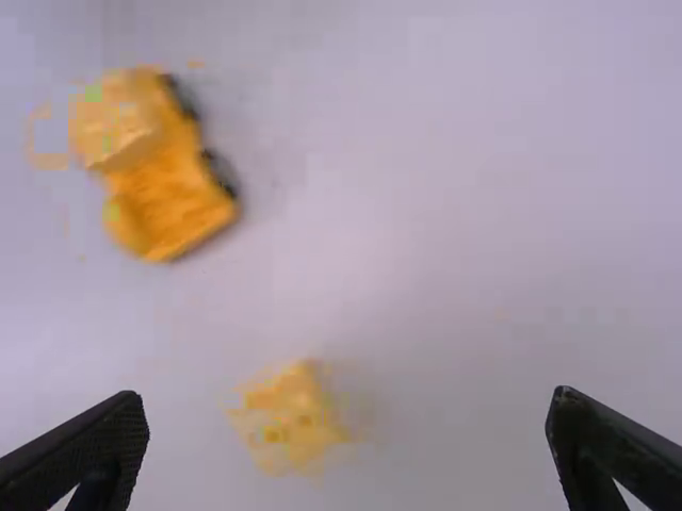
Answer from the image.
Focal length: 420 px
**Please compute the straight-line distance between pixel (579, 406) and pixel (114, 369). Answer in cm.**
22.2cm

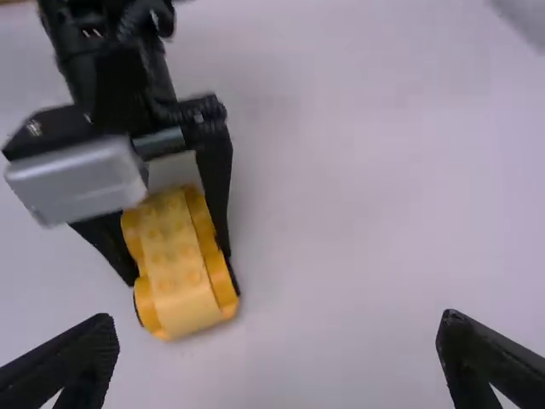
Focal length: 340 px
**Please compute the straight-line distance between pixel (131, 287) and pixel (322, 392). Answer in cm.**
13.9cm

